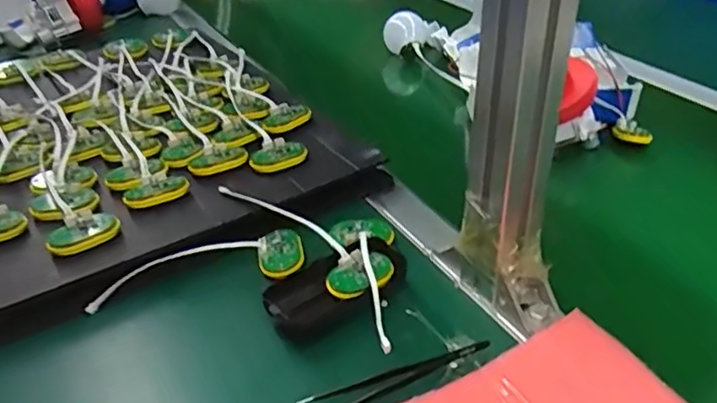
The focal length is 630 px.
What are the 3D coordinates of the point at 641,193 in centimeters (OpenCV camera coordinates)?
(39.0, -1.1, 87.0)

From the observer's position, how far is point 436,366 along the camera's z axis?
426 mm

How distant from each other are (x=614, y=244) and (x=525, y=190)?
53.9cm

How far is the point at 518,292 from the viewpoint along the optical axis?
460 mm

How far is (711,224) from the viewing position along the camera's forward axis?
33.86 inches

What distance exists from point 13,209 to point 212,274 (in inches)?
7.15

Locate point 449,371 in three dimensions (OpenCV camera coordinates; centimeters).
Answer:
(6.2, 11.5, 42.8)

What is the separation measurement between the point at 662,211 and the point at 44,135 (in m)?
0.782

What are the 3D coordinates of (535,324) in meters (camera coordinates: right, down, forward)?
(0.126, 0.088, 0.451)

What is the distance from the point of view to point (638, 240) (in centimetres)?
89.2

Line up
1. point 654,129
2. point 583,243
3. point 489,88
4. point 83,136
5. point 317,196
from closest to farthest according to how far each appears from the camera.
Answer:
point 489,88
point 317,196
point 83,136
point 654,129
point 583,243

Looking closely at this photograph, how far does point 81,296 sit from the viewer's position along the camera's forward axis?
47.8 centimetres

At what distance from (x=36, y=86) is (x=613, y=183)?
76.5 centimetres

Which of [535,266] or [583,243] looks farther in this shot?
[583,243]

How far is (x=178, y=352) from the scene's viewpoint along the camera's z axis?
1.656 ft

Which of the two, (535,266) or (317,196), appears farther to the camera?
(317,196)

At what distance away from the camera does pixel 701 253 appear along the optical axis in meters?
0.875

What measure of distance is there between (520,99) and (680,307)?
652 millimetres

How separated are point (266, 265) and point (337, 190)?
10.4 cm

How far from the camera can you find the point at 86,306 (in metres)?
0.483

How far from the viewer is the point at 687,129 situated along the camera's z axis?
812 millimetres

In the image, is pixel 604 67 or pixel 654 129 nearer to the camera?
pixel 604 67

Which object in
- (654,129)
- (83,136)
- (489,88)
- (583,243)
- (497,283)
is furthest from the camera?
(583,243)
